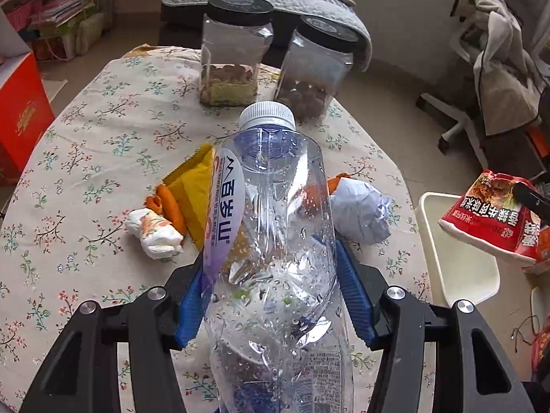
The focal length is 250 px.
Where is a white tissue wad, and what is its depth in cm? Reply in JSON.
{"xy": [363, 212], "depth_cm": 26.3}
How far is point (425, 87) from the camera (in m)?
1.265
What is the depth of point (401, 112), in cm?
106.3
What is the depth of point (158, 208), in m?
0.244
